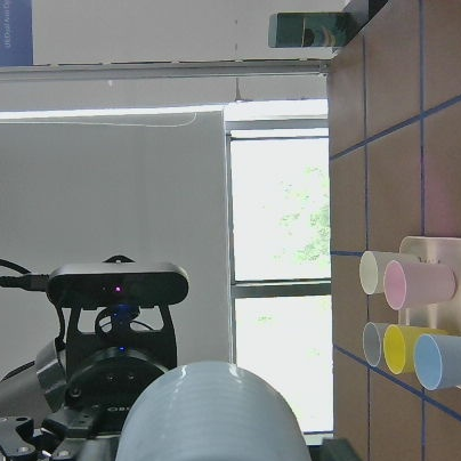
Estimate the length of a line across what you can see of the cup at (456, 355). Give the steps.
Real size ≈ 6.3 cm
Edges: (456, 337), (456, 385)
Size in pixels = 385 − 337 = 48 px
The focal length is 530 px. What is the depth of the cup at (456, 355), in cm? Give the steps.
Depth = focal length × real size ÷ size in pixels = 530 × 6.3 ÷ 48 = 69.6 cm
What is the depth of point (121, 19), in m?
2.205
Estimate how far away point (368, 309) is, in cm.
113.8
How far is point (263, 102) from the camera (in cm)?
231.6
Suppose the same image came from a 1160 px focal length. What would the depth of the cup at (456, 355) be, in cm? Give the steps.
Depth = focal length × real size ÷ size in pixels = 1160 × 6.3 ÷ 48 = 152.2 cm
